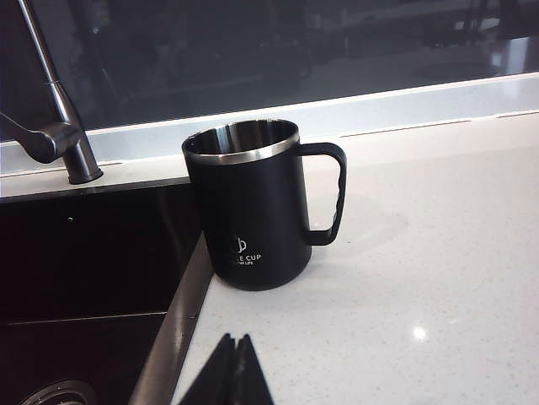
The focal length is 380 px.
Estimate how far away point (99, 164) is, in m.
0.638
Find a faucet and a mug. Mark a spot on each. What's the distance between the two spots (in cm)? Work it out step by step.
Faucet: pixel (64, 138), depth: about 51.8 cm
Mug: pixel (244, 164), depth: about 23.4 cm
Difference across the image: about 27.2 cm
Depth difference = 51.8 - 23.4 = 28.4 cm
Distance = sqrt(difference across the image^2 + depth difference^2) = sqrt(27.2^2 + 28.4^2) = 39.3 cm
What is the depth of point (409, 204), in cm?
37.1
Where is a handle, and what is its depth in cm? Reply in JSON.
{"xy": [317, 238], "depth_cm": 29.3}
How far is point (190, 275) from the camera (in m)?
0.312
